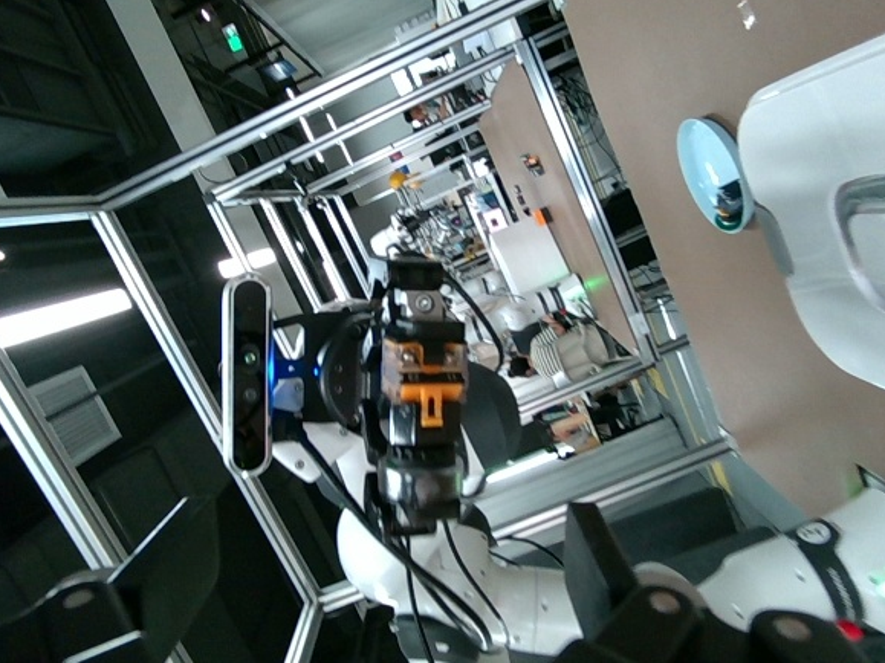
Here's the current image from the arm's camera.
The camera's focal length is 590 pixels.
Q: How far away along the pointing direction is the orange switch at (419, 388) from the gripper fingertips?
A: 2.9 in
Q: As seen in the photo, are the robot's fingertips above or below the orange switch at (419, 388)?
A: below
